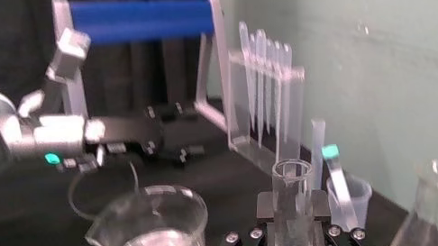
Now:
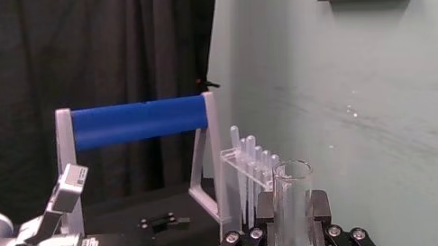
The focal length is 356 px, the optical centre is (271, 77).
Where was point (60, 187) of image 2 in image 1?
[62, 51]
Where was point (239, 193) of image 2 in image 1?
[248, 95]
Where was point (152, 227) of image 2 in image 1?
[160, 117]
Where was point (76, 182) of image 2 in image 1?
[78, 45]
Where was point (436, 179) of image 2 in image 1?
out of view
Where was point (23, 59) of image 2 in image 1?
out of view
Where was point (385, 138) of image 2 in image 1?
[397, 51]
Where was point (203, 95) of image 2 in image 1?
out of view
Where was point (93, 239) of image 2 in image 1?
[99, 121]
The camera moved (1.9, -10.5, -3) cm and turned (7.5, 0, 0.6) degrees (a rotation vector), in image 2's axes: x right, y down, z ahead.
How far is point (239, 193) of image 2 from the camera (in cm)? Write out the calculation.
In image 1: (248, 95)
Lens distortion: small
With the camera's turn undone = (248, 95) rotated by (-7.5, 0, -0.6) degrees = (248, 143)
Disparity in y = 143 − 193 = -50 px
Pixels from centre = 143 − 77 = 66 px
Depth = (focal length × move down − pixels from centre × move ahead) ÷ disparity = (356 × (-10.5) − 66 × (-3)) ÷ (-50) = (-3738 − (-198)) ÷ (-50) = -3540 ÷ (-50) = 70.8 cm
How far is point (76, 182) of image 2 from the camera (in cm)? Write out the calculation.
In image 1: (78, 45)
Lens distortion: small
With the camera's turn undone = (78, 45) rotated by (-7.5, 0, -0.6) degrees = (78, 94)
Disparity in y = 94 − 182 = -88 px
Pixels from centre = 94 − 77 = 17 px
Depth = (focal length × move down − pixels from centre × move ahead) ÷ disparity = (356 × (-10.5) − 17 × (-3)) ÷ (-88) = (-3738 − (-51)) ÷ (-88) = -3687 ÷ (-88) = 41.9 cm
